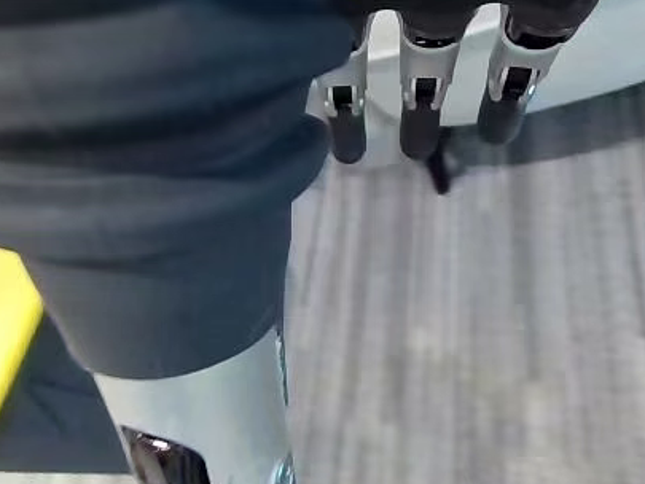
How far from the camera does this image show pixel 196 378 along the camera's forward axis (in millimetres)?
65

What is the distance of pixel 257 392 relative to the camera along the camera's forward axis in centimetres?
6.8

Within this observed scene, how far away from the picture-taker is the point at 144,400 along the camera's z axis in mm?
67

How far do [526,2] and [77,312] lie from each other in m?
0.089

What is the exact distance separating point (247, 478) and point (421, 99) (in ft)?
0.430

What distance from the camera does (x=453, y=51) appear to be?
0.148 m

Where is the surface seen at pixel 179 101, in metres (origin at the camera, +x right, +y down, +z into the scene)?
(-0.013, -0.013, 0.046)

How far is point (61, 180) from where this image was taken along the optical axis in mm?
54

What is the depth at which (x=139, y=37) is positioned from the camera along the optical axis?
4.4cm

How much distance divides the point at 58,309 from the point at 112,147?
2.6 centimetres

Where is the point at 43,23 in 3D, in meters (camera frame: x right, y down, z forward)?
(-0.025, -0.020, 0.045)

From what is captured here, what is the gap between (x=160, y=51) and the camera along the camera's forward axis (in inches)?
1.74

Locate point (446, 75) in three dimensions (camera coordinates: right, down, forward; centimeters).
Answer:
(4.0, -5.4, 15.4)

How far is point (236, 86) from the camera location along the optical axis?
47 millimetres

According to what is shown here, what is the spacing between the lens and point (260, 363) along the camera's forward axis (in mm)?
67

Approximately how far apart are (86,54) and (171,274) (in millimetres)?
25
